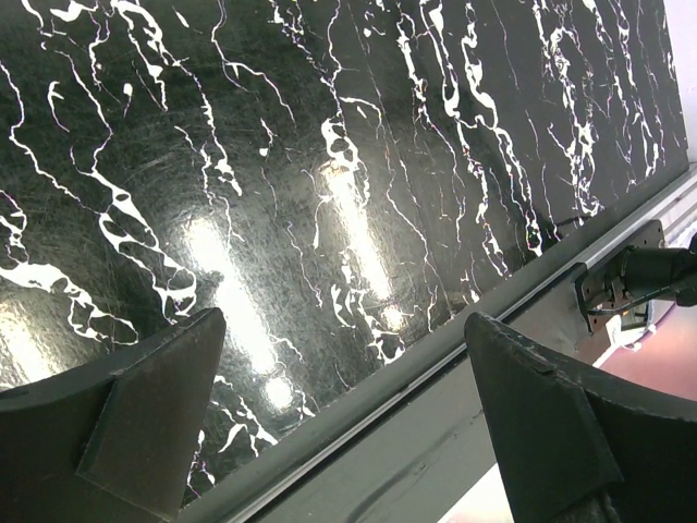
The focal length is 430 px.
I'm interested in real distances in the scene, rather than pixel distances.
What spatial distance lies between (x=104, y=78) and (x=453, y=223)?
11.41 inches

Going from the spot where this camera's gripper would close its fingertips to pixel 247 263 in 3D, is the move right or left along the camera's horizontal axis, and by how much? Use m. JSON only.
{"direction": "left", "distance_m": 0.070}

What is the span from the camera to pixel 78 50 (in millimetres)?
243

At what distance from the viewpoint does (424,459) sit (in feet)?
1.25

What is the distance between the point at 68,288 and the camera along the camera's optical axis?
0.24m

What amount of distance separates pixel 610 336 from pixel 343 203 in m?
0.41

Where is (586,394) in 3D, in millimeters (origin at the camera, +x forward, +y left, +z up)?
(77, -43, -24)

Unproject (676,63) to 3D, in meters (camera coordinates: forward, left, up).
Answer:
(0.597, -0.464, 0.287)

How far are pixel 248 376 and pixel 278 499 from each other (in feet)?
0.32

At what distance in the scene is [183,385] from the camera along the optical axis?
111 mm

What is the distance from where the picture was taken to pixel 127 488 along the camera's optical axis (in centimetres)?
8.4

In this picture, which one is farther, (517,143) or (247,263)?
(517,143)

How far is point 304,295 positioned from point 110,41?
7.97 inches

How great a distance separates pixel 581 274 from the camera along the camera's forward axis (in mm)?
486

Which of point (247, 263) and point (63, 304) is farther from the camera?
point (247, 263)

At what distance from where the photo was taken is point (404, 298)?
1.202 ft

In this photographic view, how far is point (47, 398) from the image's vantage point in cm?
6.6

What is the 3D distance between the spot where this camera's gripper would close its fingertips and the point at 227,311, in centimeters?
16.4

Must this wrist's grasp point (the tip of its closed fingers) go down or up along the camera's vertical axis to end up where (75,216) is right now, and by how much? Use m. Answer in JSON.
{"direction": "up", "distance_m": 0.048}

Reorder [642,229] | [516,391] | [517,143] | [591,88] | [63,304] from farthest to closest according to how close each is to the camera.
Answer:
[642,229] > [591,88] > [517,143] > [63,304] > [516,391]

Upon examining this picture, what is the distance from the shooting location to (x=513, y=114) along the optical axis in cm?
42.9

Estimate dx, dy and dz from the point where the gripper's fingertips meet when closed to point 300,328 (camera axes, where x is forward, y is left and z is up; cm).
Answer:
(16.9, 3.6, -2.8)

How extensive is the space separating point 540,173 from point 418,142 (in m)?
0.17

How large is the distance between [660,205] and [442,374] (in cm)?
43.5

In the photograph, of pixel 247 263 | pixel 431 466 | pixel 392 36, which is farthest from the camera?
pixel 431 466

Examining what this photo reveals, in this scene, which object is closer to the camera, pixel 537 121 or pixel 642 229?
pixel 537 121

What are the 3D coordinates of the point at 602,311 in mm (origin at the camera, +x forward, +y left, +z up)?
(492, -295, -53)
